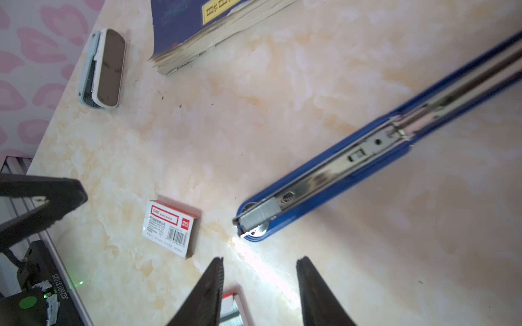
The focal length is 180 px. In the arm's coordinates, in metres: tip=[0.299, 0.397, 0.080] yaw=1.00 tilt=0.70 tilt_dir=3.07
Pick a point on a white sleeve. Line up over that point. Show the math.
White sleeve: at (171, 228)
Going straight down, the gripper lands at: (288, 234)
Offset right in the image ≈ -0.124 m
Offset up in the image ≈ -0.003 m
Image right, in the arm's axes = (cos(yaw), sin(yaw)) = (cos(1.00), sin(1.00)) = (0.540, 0.841)
Image up, in the arm's axes = (-sin(yaw), cos(yaw)) = (-0.841, 0.540)
Move = offset right × image right + offset up × image up = -0.124 × (0.540, 0.841) + (-0.003) × (-0.841, 0.540) = (-0.064, -0.106) m
Goal = tip + move = (0.299, 0.397) + (-0.064, -0.106) = (0.235, 0.291) m
Distance to move = √((-0.064)² + (-0.106)²) = 0.124 m
Lined up to begin with (within 0.02 m)? 0.124 ≥ 0.02, so no
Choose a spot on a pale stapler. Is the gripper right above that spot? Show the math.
Pale stapler: at (103, 68)
Going straight down, the gripper lands at: (288, 234)
Offset right in the image ≈ -0.245 m
Offset up in the image ≈ 0.191 m
Image right, in the arm's axes = (cos(yaw), sin(yaw)) = (cos(1.00), sin(1.00)) = (0.540, 0.841)
Image up, in the arm's axes = (-sin(yaw), cos(yaw)) = (-0.841, 0.540)
Move = offset right × image right + offset up × image up = -0.245 × (0.540, 0.841) + 0.191 × (-0.841, 0.540) = (-0.293, -0.103) m
Goal = tip + move = (0.299, 0.397) + (-0.293, -0.103) = (0.006, 0.294) m
Distance to move = √((-0.293)² + (-0.103)²) = 0.311 m
Lined up (within 0.02 m)? 0.311 ≥ 0.02, so no
